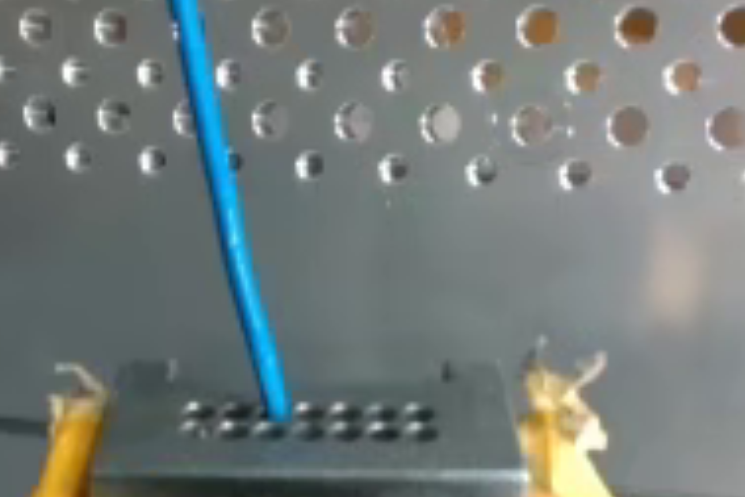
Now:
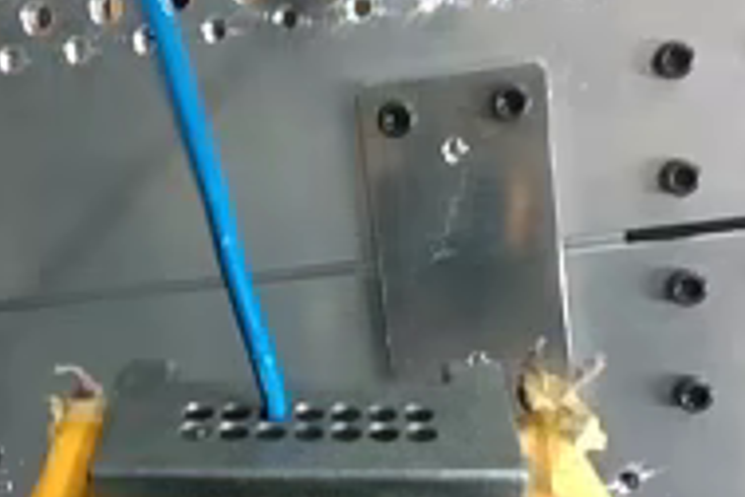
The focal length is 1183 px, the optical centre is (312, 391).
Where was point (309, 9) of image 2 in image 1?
out of view
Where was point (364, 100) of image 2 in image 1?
out of view
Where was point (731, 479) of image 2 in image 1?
out of view
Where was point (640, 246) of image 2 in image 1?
out of view
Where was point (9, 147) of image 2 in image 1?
out of view
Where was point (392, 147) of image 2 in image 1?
out of view
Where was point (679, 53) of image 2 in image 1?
out of view
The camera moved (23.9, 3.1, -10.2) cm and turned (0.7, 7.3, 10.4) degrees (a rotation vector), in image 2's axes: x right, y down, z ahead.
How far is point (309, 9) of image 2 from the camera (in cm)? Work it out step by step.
Match in image 1: out of view, so can't triangulate
Depth by eye ≈ 33.6 cm
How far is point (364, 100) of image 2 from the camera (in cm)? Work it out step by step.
Match in image 1: out of view, so can't triangulate
Depth by eye ≈ 33.7 cm
